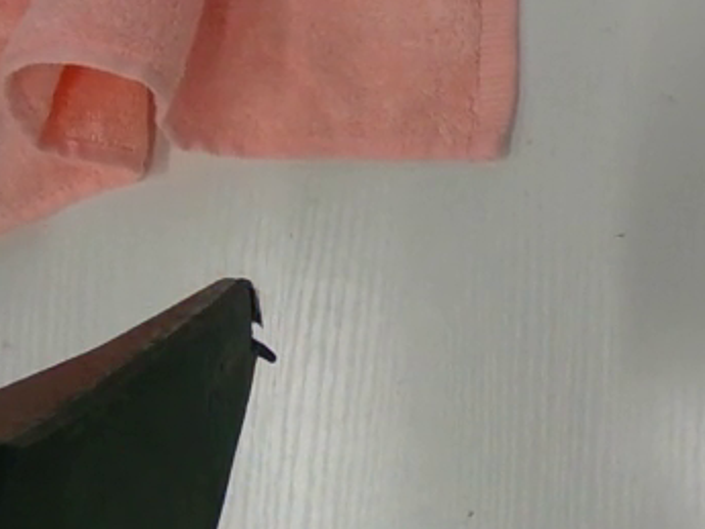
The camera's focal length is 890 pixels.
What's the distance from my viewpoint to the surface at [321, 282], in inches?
12.7 inches.
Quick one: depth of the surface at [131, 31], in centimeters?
27.5 centimeters.
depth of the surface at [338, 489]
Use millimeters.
320 millimeters.
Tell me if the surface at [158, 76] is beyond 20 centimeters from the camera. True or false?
True.
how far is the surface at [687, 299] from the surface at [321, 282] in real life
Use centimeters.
12.8 centimeters.
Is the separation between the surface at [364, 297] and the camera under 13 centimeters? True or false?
False.
